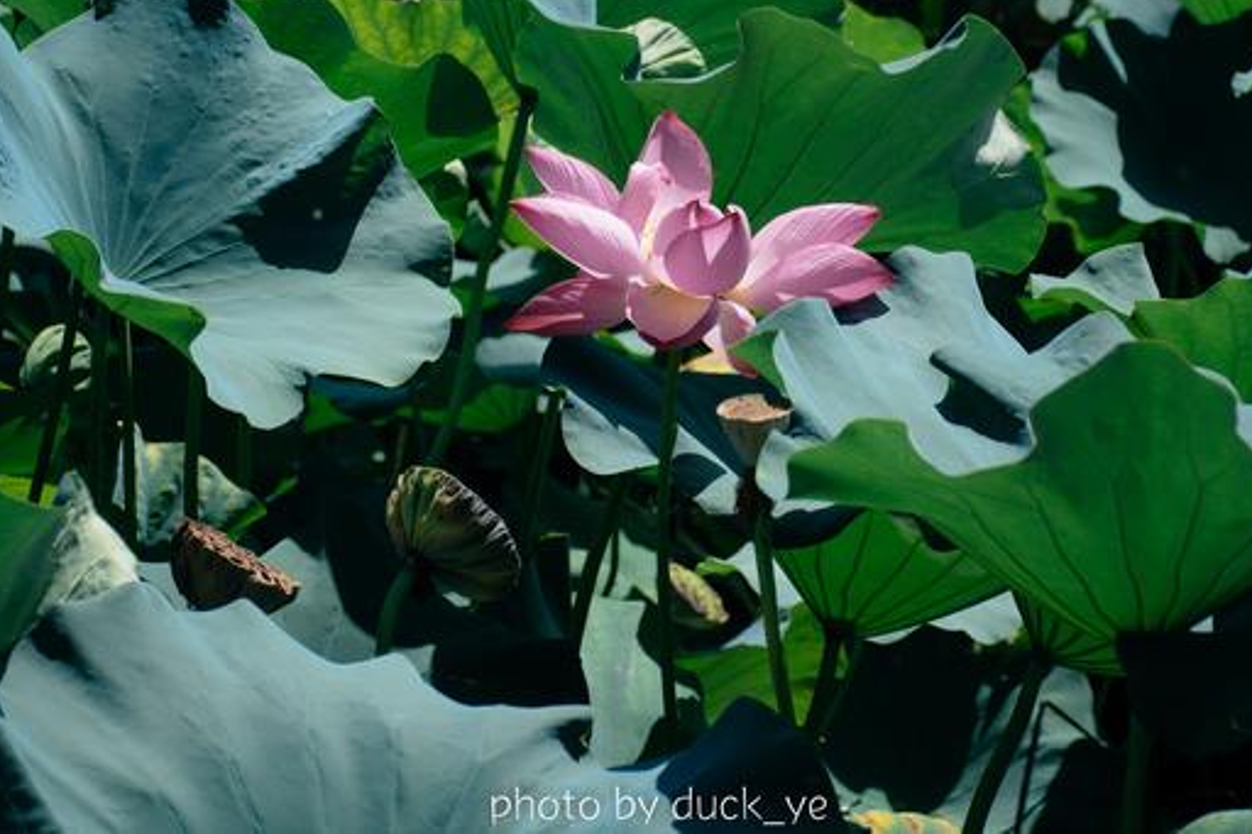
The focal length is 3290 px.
In terms of depth, which comes first from the camera: the brown withered pod seen at (226, 571) or the large lotus leaf seen at (817, 128)?
brown withered pod

From the camera, how far is the green stem seen at (666, 534) (feet)?
6.1

Which lies at a shorter distance from the camera: the pink lotus flower or point (20, 448)?
pink lotus flower

Compute the depth of the lotus seed pod seen at (451, 534) in camera coordinates. Answer in feet.
5.8

What's the camera's distance to point (974, 686) (feet)?
7.2

Depth to point (81, 160), please. Answer in feet.
6.5

